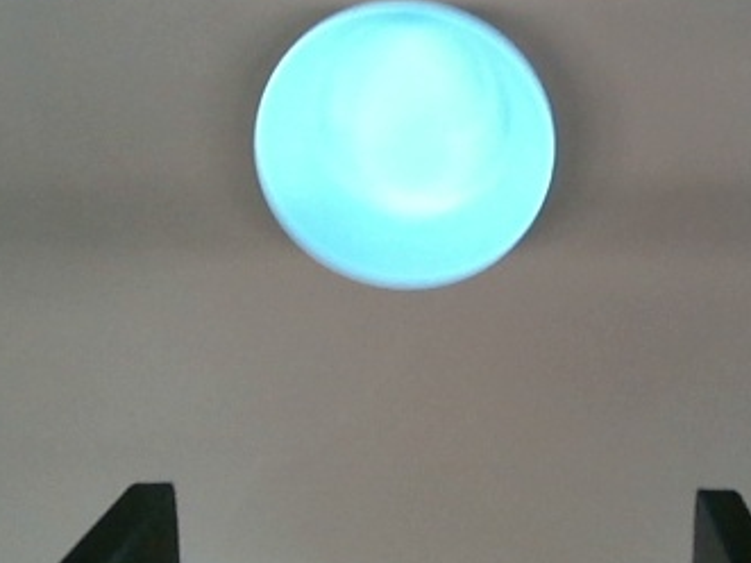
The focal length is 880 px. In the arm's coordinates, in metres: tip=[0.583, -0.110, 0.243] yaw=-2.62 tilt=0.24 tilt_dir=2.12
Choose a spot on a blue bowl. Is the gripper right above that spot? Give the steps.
Blue bowl: at (407, 144)
Where the gripper would land: (467, 128)
Gap right in the picture ≈ -0.027 m
Gap up in the picture ≈ -0.007 m
Picture right, in the arm's axes = (cos(yaw), sin(yaw)) = (cos(-2.62), sin(-2.62)) = (-0.867, -0.498)
Picture up, in the arm's axes = (-sin(yaw), cos(yaw)) = (0.498, -0.867)
Move = gap right × picture right + gap up × picture up = -0.027 × (-0.867, -0.498) + (-0.007) × (0.498, -0.867) = (0.020, 0.020) m
Goal = tip + move = (0.583, -0.110) + (0.020, 0.020) = (0.603, -0.090) m
Distance to move = √(0.020² + 0.020²) = 0.028 m
Lined up (within 0.02 m)? 0.028 ≥ 0.02, so no
